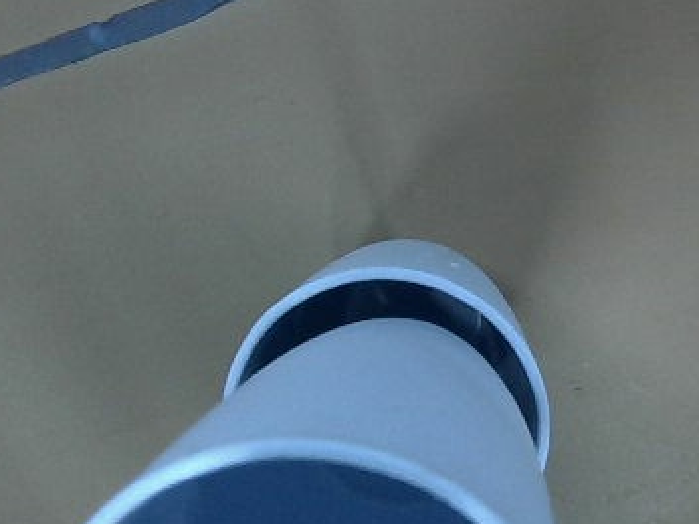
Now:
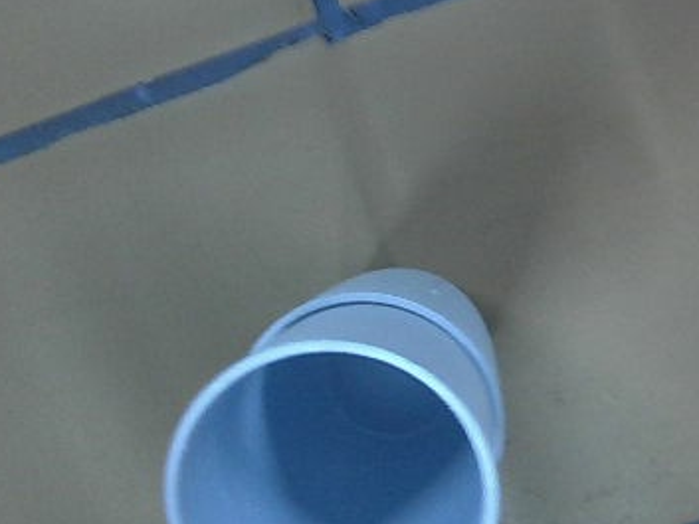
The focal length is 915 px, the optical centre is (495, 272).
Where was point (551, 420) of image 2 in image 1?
[569, 411]
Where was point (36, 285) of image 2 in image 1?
out of view
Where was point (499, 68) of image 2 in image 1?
[515, 9]
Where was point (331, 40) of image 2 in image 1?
out of view
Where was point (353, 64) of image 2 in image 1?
[346, 3]
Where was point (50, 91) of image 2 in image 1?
out of view
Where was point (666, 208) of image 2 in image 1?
out of view
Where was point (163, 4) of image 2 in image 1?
out of view
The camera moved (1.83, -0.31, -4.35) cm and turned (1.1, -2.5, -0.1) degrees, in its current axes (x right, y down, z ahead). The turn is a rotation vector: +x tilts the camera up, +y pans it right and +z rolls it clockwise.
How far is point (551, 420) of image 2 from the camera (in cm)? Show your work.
Same point in image 1: (569, 411)
Lens distortion: small
Corrected for the turn = (569, 411) rotated by (-1.1, 2.5, 0.1) degrees = (609, 430)
Parallax in x = 609 - 551 = 58 px
Pixels from centre = 609 - 495 = 114 px
Depth = (focal length · move right - pixels from centre · move ahead) / parallax = (915 · 1.83 - 114 · (-4.35)) / 58 = (1674.45 - (-495.9)) / 58 = 2170.35 / 58 = 37.4 cm
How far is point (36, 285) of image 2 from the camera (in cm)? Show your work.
Same point in image 1: out of view, so can't triangulate
Depth by eye ≈ 36.8 cm
